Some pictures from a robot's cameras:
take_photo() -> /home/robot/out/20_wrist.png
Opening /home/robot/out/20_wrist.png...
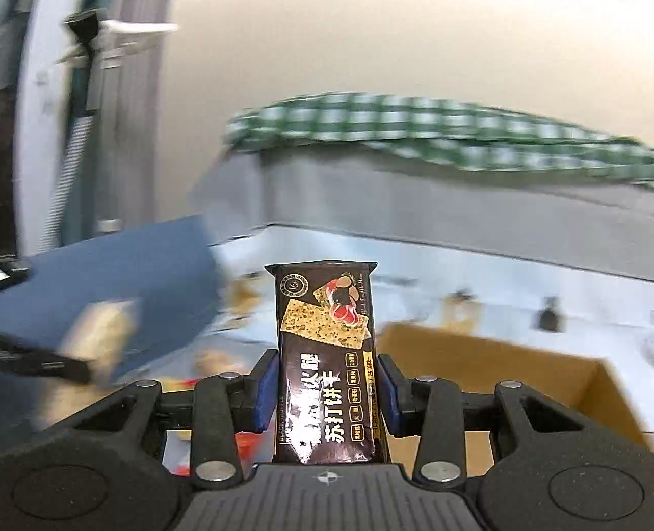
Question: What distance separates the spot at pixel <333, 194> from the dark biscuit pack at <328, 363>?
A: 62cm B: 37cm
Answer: A

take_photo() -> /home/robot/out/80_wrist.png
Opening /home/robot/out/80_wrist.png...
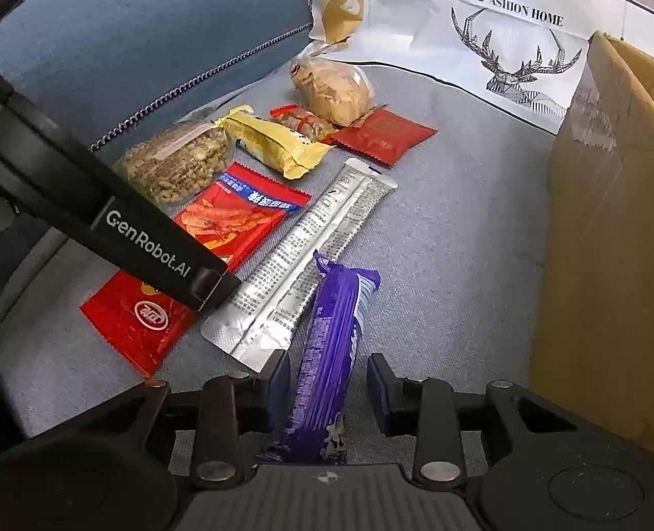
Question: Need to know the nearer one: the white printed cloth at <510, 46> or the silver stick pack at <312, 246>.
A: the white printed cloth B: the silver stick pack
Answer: B

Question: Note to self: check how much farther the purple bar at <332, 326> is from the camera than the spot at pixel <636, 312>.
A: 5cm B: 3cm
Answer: A

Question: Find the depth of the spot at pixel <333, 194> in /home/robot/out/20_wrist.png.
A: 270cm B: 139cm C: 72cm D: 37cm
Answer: C

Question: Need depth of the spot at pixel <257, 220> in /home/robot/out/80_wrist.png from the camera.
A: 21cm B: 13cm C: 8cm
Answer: A

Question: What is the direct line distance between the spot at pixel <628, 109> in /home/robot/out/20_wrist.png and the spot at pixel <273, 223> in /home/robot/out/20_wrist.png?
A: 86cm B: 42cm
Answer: A

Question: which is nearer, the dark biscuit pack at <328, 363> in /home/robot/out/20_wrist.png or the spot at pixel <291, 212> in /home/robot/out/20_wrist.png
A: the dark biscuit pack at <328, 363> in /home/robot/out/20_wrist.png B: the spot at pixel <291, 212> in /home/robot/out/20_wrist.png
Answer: A

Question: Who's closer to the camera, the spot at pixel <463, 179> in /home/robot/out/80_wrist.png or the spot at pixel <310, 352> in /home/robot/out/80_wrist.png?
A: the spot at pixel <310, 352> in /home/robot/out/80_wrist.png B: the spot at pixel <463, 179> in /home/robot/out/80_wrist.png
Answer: A

